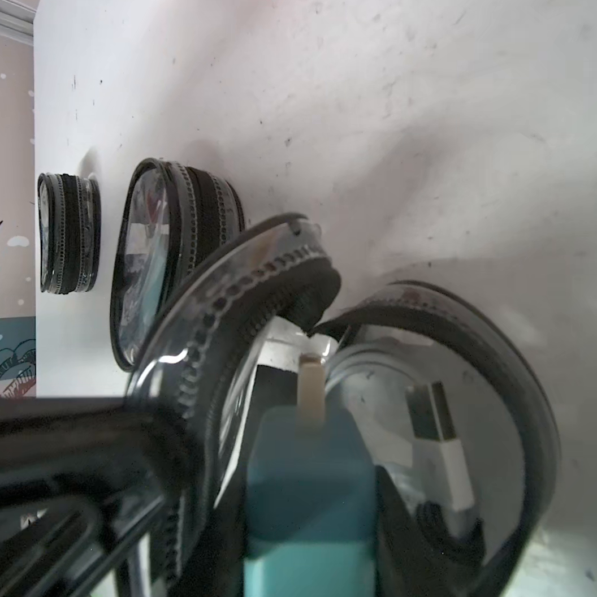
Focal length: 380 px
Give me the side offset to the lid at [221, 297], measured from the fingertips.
Left by 1.6 centimeters
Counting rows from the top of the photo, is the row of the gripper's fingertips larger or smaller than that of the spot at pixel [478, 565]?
Smaller
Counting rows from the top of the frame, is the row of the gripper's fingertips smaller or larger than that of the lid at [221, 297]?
Larger
